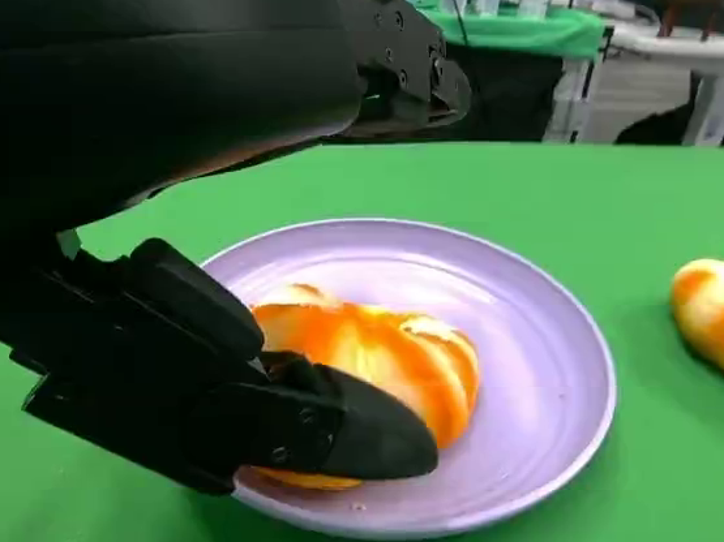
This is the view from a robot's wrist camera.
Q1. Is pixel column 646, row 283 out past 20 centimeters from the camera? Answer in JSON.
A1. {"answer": true}

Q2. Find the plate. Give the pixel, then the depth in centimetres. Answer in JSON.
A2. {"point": [539, 339], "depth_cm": 25.1}

